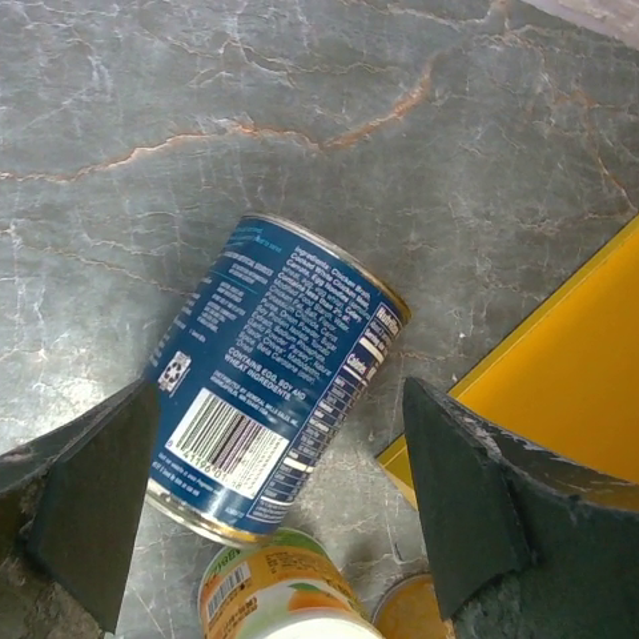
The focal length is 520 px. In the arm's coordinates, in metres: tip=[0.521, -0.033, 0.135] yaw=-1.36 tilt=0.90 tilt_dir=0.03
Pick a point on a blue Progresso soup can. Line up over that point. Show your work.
Blue Progresso soup can: pixel (282, 336)
Where the gripper would land: (258, 374)
Error right in the image ≈ 0.009 m
Error up in the image ≈ 0.013 m
Image right, in the arm's axes = (cos(yaw), sin(yaw)) = (cos(-1.36), sin(-1.36)) = (0.209, -0.978)
Image up, in the arm's axes = (-sin(yaw), cos(yaw)) = (0.978, 0.209)
Move = error right · image right + error up · image up = 0.009 · (0.209, -0.978) + 0.013 · (0.978, 0.209) = (0.015, -0.006) m
New position = tip + move = (0.521, -0.033) + (0.015, -0.006) = (0.536, -0.039) m
Distance to move = √(0.015² + (-0.006)²) = 0.016 m
Lined up already (within 0.02 m)? 0.016 < 0.02, so yes
